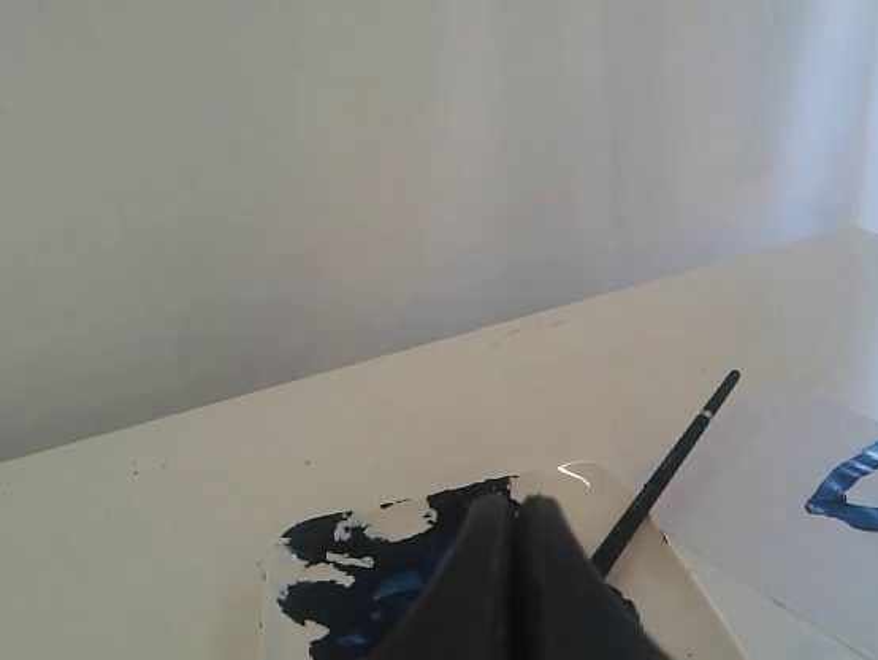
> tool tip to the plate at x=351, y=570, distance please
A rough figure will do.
Approximately 15 inches.
